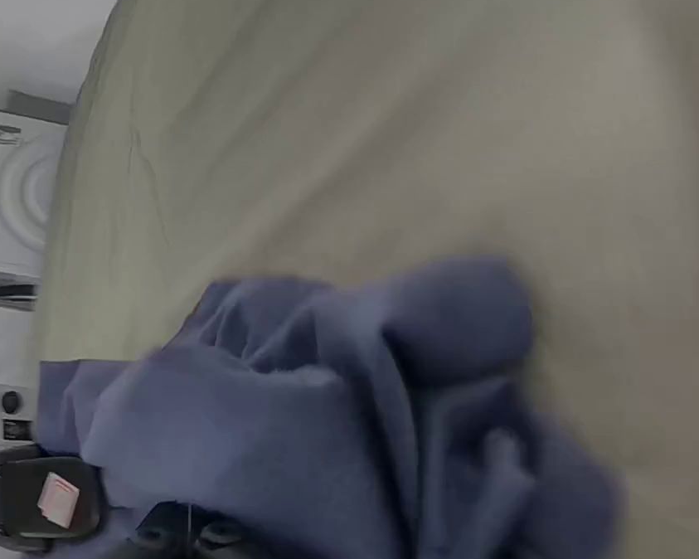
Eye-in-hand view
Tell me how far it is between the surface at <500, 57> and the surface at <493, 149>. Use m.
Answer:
around 0.022 metres
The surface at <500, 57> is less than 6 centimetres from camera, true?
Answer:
no
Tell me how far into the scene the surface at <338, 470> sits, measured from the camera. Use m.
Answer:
around 0.094 metres
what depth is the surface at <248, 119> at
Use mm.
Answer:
around 200 millimetres
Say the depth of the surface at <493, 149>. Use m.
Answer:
around 0.103 metres
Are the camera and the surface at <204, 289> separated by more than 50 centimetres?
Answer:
no
